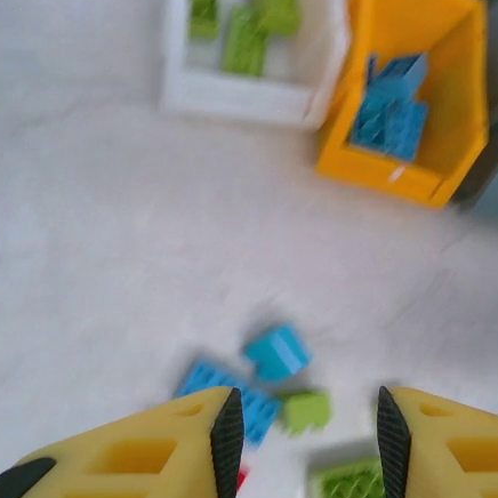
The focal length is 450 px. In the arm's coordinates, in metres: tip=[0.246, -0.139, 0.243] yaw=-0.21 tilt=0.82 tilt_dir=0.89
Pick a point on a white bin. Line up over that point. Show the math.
White bin: pixel (248, 98)
Where the gripper would land: (156, 375)
Gap right in the picture ≈ 0.043 m
Gap up in the picture ≈ 0.189 m
Picture right, in the arm's axes = (cos(yaw), sin(yaw)) = (cos(-0.21), sin(-0.21)) = (0.978, -0.208)
Picture up, in the arm's axes = (-sin(yaw), cos(yaw)) = (0.208, 0.978)
Move = gap right × picture right + gap up × picture up = 0.043 × (0.978, -0.208) + 0.189 × (0.208, 0.978) = (0.081, 0.176) m
Target = tip + move = (0.246, -0.139) + (0.081, 0.176) = (0.327, 0.037) m
Length of the move = √(0.081² + 0.176²) = 0.194 m
Lined up to begin with (within 0.02 m)? 0.194 ≥ 0.02, so no
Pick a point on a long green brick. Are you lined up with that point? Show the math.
Long green brick: pixel (348, 494)
Where the gripper would land: (156, 375)
Gap right in the picture ≈ 0.130 m
Gap up in the picture ≈ -0.082 m
Picture right, in the arm's axes = (cos(yaw), sin(yaw)) = (cos(-0.21), sin(-0.21)) = (0.978, -0.208)
Picture up, in the arm's axes = (-sin(yaw), cos(yaw)) = (0.208, 0.978)
Move = gap right × picture right + gap up × picture up = 0.130 × (0.978, -0.208) + (-0.082) × (0.208, 0.978) = (0.110, -0.107) m
Target = tip + move = (0.246, -0.139) + (0.110, -0.107) = (0.356, -0.246) m
Length of the move = √(0.110² + (-0.107)²) = 0.153 m
Lined up (within 0.02 m)? 0.153 ≥ 0.02, so no
